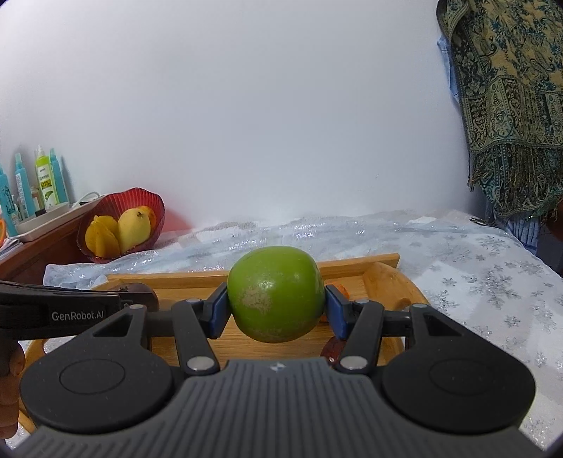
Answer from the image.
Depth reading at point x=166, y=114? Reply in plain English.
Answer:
Looking through the camera, point x=166, y=114 is about 54.7cm away.
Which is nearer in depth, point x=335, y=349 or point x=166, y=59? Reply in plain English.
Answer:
In this photo, of point x=335, y=349 and point x=166, y=59, the one closer to the camera is point x=335, y=349.
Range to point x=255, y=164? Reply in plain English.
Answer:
The picture puts point x=255, y=164 at a depth of 57.0cm.
